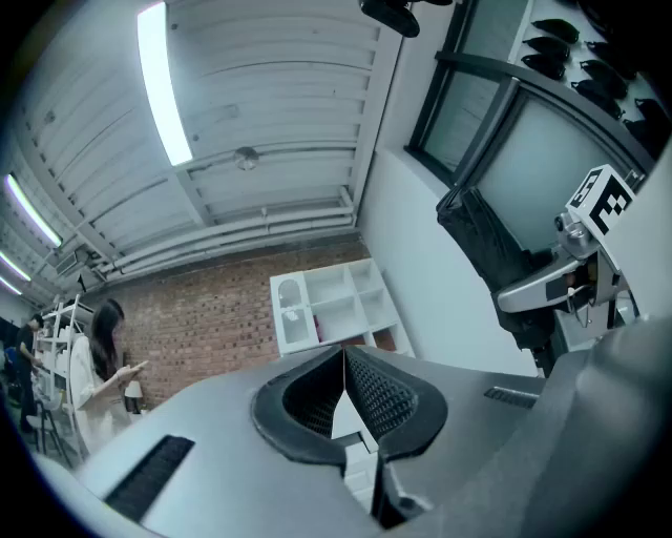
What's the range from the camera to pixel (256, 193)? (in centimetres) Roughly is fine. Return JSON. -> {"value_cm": 153}
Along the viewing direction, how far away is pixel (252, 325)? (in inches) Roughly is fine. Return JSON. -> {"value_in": 54}
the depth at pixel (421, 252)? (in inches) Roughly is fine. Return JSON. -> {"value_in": 43}
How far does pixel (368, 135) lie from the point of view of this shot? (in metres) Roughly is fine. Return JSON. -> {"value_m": 1.18}
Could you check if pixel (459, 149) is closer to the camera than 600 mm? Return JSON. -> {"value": false}
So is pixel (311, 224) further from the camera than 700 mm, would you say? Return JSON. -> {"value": true}
